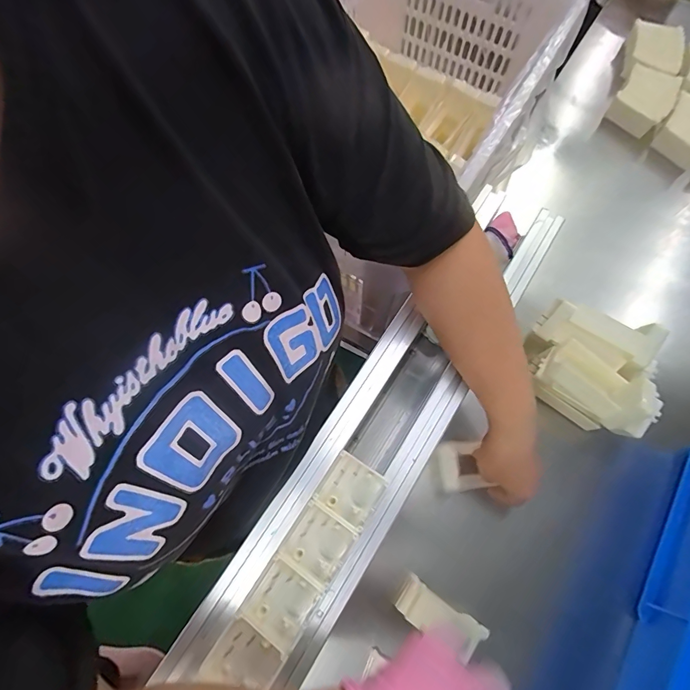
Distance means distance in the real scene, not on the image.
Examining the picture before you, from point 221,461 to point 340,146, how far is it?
19.4 centimetres

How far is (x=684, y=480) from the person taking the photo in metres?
0.48

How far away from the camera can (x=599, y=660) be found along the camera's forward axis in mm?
457

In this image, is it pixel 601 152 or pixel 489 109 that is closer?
pixel 489 109

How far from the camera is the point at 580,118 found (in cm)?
73.9

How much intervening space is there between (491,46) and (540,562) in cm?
87.4

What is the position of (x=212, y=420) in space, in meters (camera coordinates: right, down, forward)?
(-0.076, 0.043, 0.224)

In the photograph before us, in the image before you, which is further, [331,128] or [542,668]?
[542,668]

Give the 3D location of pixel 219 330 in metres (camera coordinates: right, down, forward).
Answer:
(-0.069, -0.008, 0.214)

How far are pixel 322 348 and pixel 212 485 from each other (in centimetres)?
11.0

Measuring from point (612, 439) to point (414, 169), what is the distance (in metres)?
0.52

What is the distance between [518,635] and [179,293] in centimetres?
64.4

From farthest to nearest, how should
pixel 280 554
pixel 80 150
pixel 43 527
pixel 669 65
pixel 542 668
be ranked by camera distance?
pixel 669 65
pixel 542 668
pixel 280 554
pixel 43 527
pixel 80 150

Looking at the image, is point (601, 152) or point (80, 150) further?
point (601, 152)

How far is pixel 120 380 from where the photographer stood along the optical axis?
18.8 cm

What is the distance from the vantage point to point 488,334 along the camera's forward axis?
351 millimetres

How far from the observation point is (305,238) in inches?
9.05

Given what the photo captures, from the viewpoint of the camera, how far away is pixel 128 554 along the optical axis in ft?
0.68

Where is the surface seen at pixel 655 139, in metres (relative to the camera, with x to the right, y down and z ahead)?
(0.526, -0.348, 0.660)

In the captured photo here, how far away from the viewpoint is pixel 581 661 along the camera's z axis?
481mm

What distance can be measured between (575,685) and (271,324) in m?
0.58

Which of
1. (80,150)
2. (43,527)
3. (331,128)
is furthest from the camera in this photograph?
(331,128)

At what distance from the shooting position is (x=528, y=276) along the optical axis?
437mm
